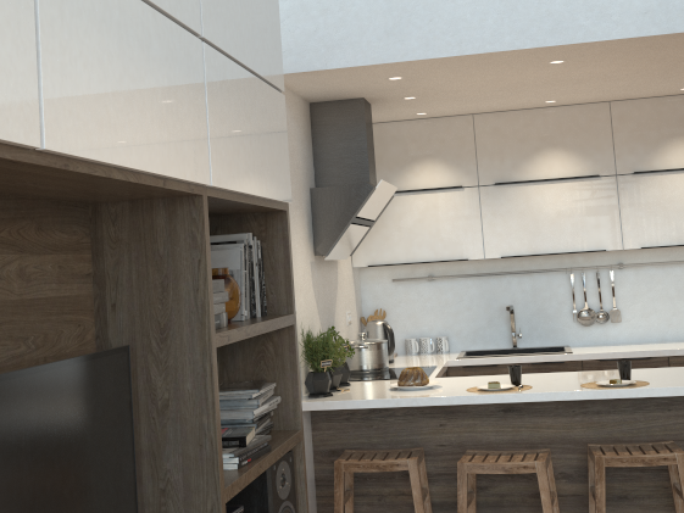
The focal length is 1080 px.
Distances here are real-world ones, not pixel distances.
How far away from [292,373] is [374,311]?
3734mm

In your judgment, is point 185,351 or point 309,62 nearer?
point 185,351

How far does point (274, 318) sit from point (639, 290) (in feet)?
14.0

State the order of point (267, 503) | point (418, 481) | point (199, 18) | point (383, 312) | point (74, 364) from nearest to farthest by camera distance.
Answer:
point (74, 364) < point (199, 18) < point (267, 503) < point (418, 481) < point (383, 312)

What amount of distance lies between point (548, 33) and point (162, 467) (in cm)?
297

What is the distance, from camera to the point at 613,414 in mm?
5082

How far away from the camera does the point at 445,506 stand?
17.1ft

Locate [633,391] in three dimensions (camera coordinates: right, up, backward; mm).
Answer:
(1272, -587, -4849)

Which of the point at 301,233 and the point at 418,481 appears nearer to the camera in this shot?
the point at 418,481

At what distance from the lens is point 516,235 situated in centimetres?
698

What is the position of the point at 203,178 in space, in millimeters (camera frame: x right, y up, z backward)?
(-351, 197, -2708)

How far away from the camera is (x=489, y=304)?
24.0 ft

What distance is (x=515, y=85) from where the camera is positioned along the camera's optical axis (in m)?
5.99

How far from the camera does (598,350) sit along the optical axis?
6.79 m

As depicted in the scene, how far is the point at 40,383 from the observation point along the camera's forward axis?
2.18 meters

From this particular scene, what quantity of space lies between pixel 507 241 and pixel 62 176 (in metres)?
5.21

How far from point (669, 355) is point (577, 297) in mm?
842

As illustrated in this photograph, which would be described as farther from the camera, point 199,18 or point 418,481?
point 418,481

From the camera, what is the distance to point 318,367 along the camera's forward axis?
522 centimetres

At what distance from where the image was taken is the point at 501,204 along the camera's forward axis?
7.00m

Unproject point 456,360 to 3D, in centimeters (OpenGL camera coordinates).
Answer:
(70, -63, -677)

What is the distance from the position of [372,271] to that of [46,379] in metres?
5.32

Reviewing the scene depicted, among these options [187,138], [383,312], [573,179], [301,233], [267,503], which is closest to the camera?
[187,138]
